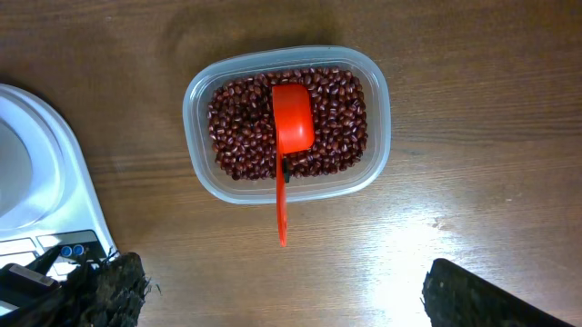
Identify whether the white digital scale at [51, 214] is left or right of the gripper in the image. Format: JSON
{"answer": "left"}
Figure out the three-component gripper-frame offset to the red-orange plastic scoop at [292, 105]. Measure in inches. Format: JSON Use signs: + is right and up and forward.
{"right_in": 0.1, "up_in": 0.6, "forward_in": 6.2}
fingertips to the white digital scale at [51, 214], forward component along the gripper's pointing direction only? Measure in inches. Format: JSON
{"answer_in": 7.3}
